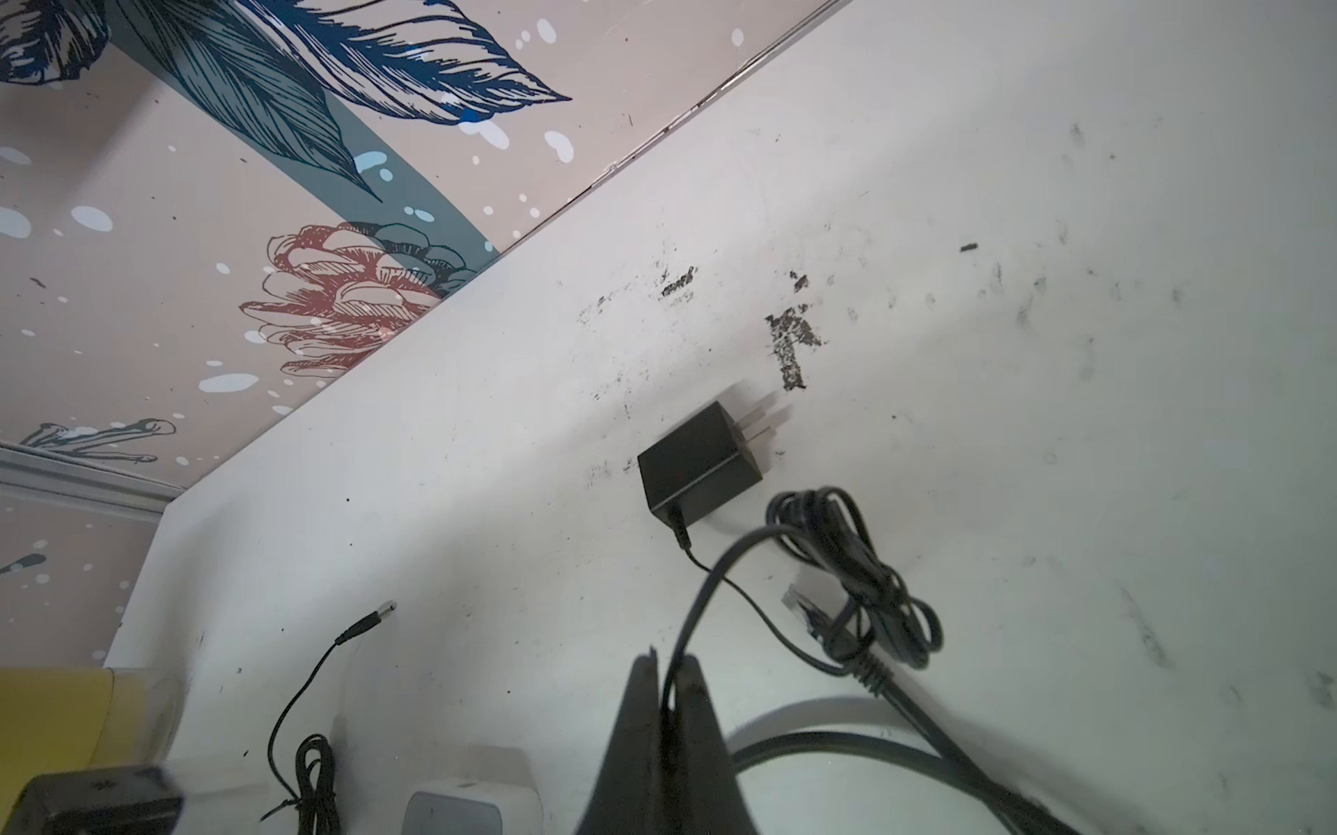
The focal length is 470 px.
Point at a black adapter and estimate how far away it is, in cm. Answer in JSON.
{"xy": [698, 465], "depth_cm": 21.3}
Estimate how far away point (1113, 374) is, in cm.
17.1
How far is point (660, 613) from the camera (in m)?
0.22
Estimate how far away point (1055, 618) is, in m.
0.15
